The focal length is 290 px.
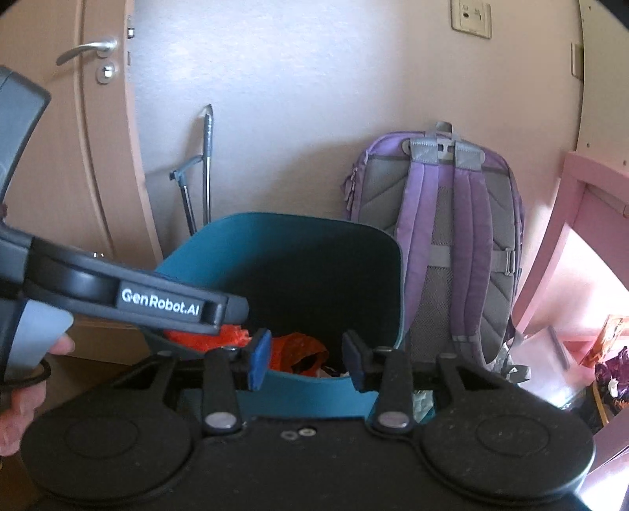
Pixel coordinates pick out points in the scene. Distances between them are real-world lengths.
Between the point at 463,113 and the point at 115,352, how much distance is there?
1243mm

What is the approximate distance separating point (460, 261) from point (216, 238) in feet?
1.222

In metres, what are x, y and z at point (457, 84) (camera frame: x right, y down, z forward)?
(0.287, -0.348, 0.427)

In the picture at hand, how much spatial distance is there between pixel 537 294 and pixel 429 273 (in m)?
0.357

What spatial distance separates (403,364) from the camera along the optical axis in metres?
0.084

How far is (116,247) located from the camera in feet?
2.101

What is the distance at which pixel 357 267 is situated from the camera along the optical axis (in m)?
0.359

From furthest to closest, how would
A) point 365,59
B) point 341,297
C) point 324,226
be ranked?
1. point 365,59
2. point 341,297
3. point 324,226

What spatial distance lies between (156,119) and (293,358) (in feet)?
2.027

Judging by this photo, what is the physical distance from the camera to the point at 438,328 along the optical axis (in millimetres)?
467

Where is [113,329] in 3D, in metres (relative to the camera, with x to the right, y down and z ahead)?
(-0.642, 0.209, 0.797)

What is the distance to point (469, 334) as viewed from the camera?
42.0cm

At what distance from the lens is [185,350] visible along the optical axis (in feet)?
0.575

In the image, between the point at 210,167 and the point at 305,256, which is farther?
the point at 210,167

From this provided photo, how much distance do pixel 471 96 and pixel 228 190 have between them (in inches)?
22.31

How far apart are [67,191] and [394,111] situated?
0.789m

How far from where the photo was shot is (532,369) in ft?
1.798

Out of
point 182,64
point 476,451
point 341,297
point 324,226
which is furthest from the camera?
point 182,64

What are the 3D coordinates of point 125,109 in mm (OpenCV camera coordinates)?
(-379, -328, 459)

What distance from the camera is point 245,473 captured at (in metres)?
0.041

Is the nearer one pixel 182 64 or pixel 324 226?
pixel 324 226

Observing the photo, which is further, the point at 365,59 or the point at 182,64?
the point at 182,64

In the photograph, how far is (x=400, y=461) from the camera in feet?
0.144
